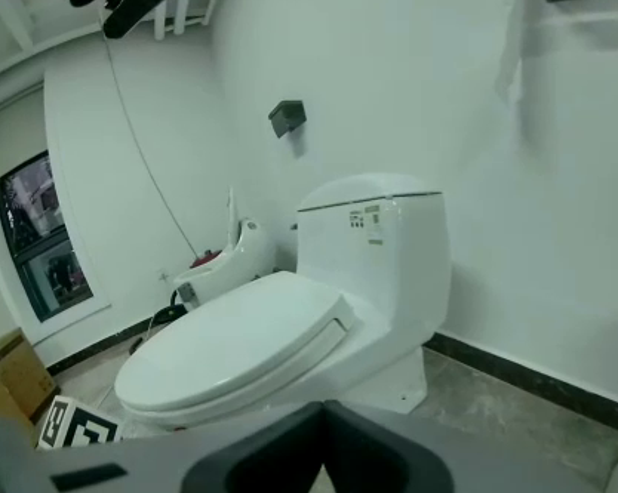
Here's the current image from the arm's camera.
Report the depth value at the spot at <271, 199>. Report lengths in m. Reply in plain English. From where the picture was taken, the spot at <271, 199> is about 1.598 meters away.
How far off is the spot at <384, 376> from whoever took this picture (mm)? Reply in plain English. The distance between the lens and the spot at <384, 376> is 474 millimeters.
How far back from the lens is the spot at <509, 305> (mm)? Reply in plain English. The camera is separated from the spot at <509, 305> by 477 millimeters.
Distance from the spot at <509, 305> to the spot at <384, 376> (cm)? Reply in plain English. The distance from the spot at <384, 376> to the spot at <509, 305> is 41.3 centimeters.
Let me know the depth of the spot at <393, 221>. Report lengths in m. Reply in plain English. Seen from the camera, the spot at <393, 221> lies at a depth of 0.370 meters.
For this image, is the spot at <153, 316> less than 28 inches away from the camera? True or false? False
